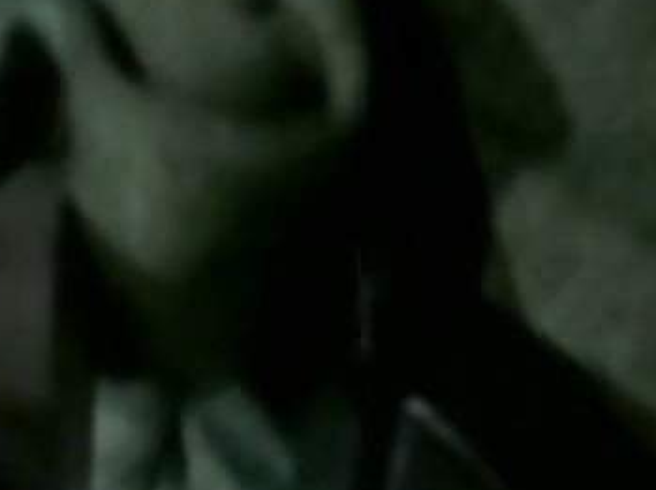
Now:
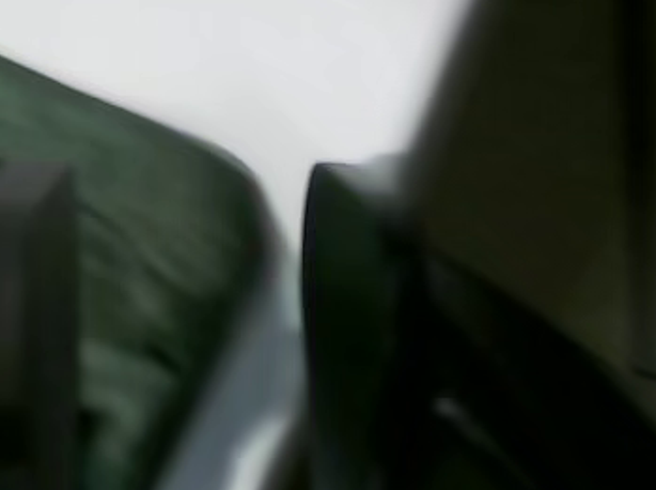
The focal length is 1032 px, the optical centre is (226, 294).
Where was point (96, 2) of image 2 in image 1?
out of view
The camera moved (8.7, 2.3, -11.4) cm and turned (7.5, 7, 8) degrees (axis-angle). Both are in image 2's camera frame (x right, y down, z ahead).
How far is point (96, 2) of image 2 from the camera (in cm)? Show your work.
Match in image 1: out of view, so can't triangulate
Depth ≈ 16.5 cm
